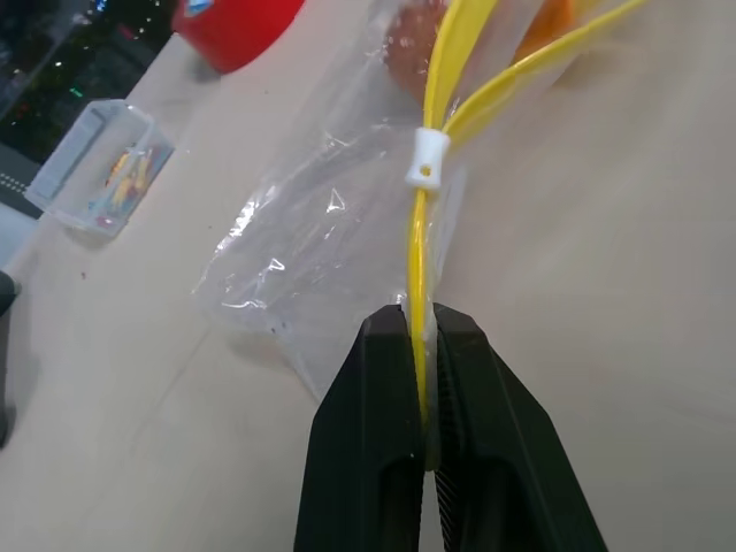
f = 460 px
- Tell me the distance between point (286, 25) and point (390, 55). [millimetres]
- roughly 204 millimeters
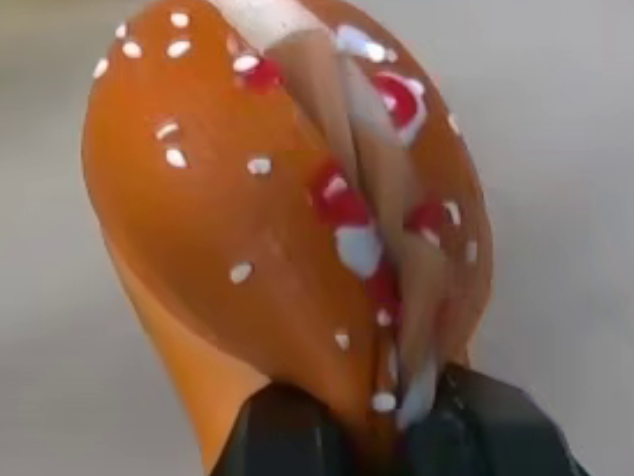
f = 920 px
- Tell me the distance between point (214, 195) and point (209, 283). [millimetres]
- roughly 8 millimeters
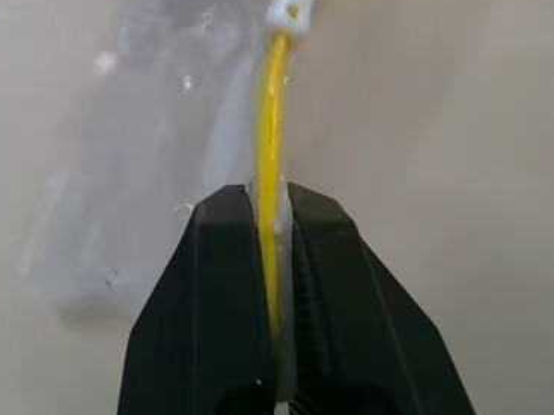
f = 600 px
- Tell me the distance between point (167, 290) and point (246, 292). [millimetres]
- roughly 10 millimeters
